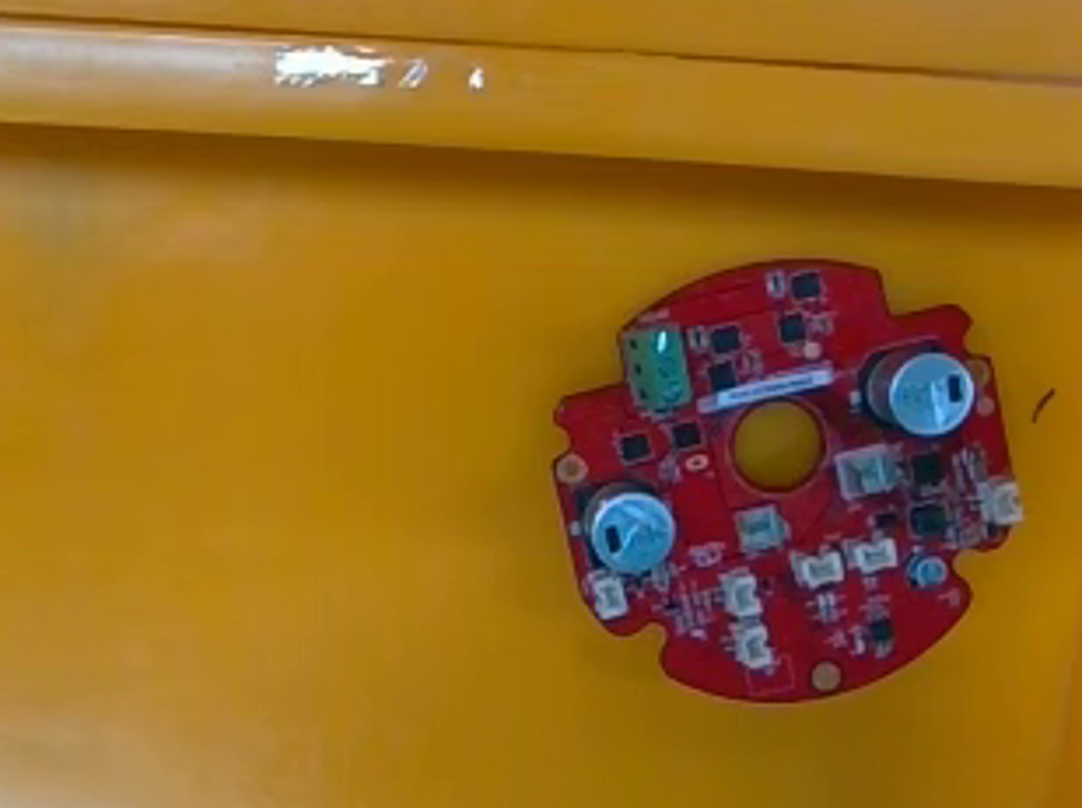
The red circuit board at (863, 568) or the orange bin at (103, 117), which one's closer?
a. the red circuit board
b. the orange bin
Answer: b
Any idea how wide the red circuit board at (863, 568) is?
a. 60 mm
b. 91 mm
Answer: b
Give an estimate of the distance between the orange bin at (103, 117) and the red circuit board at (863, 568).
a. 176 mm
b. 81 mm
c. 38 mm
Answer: a
